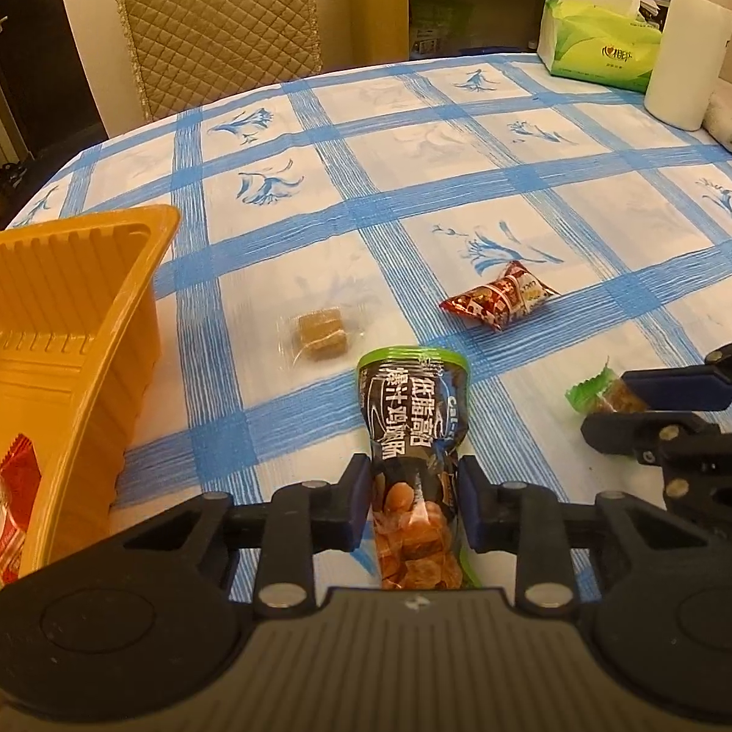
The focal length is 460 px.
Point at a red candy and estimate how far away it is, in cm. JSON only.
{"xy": [499, 295], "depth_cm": 20.2}
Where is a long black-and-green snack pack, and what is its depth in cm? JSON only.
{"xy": [413, 420], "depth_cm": 15.3}
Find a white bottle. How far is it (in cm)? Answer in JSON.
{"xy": [688, 47], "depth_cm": 29.7}
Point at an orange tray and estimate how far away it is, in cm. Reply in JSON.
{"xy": [44, 310], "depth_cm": 19.6}
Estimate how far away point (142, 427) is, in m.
0.180
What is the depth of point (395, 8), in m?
0.709
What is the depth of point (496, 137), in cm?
31.9
